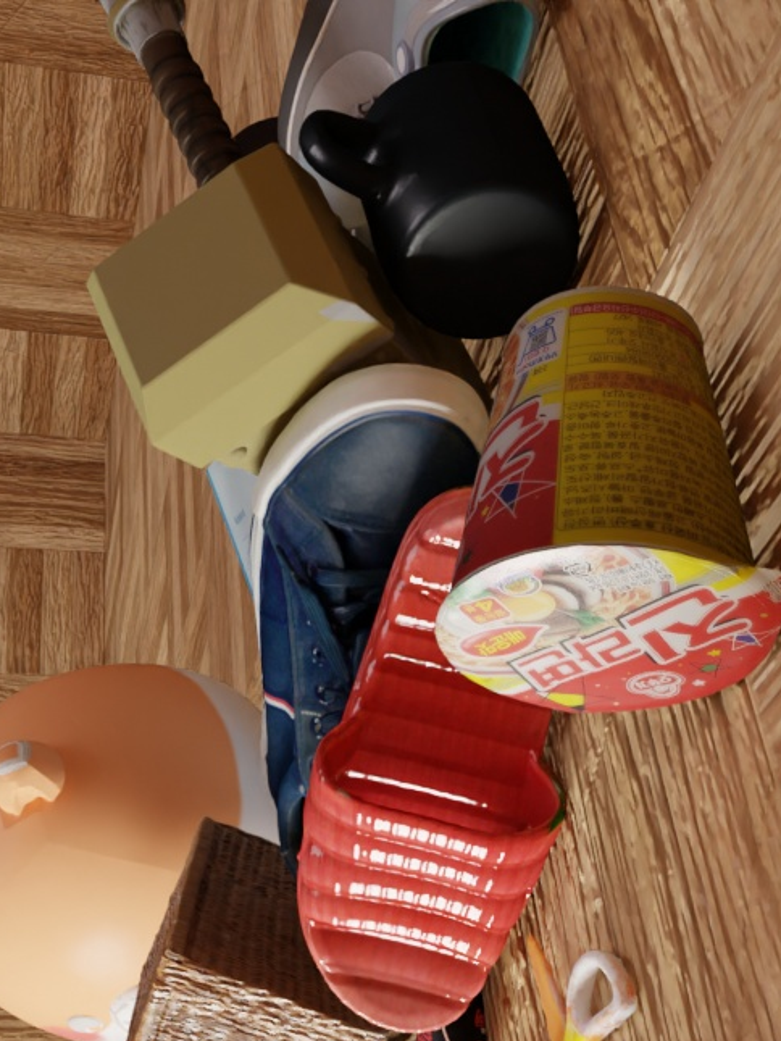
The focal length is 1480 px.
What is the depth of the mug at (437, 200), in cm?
61.8
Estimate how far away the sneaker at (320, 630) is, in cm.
65.3
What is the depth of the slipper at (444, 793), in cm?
59.8
